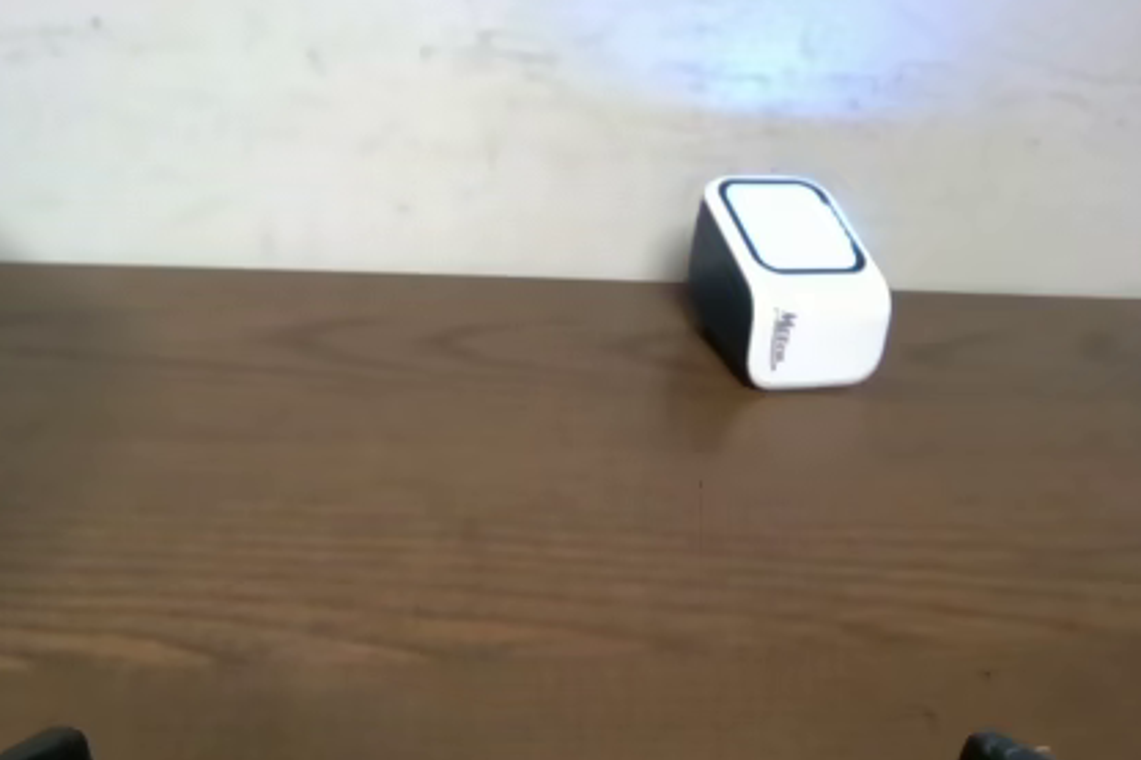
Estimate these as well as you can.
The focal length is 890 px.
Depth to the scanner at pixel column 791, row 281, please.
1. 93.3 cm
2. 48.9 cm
2
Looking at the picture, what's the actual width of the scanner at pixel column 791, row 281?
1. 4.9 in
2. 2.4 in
1
